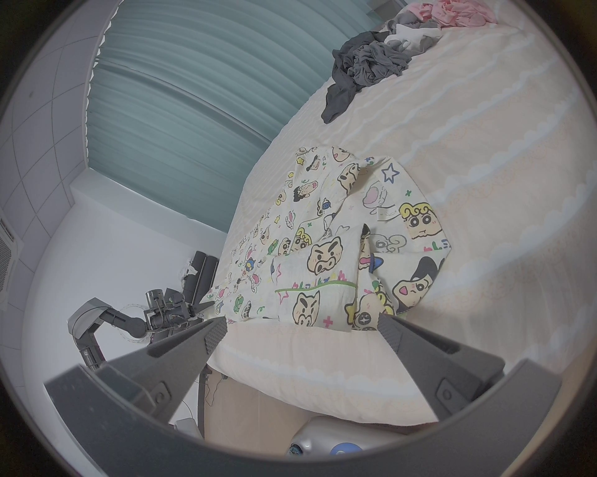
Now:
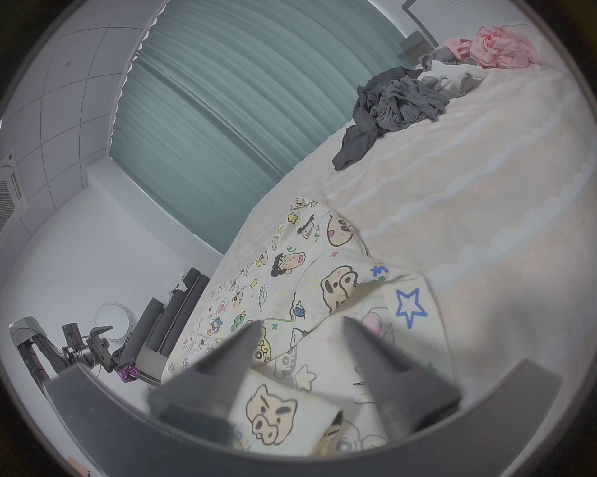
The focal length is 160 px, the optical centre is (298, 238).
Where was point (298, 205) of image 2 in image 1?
[301, 152]
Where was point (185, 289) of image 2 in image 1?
[195, 272]
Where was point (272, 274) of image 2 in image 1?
[295, 200]
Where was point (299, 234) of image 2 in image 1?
[309, 170]
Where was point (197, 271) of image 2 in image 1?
[203, 253]
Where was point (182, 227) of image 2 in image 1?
[178, 215]
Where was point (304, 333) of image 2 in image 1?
[333, 215]
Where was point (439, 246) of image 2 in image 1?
[401, 146]
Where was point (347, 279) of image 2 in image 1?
[353, 168]
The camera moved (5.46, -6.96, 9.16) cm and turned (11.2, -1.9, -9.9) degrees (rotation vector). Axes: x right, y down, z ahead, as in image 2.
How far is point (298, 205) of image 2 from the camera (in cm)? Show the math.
In image 1: (301, 152)
Lens distortion: too large to triangulate
Depth ≈ 32.8 cm
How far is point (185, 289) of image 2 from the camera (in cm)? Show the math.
In image 1: (195, 272)
Lens distortion: too large to triangulate
Depth ≈ 177.4 cm
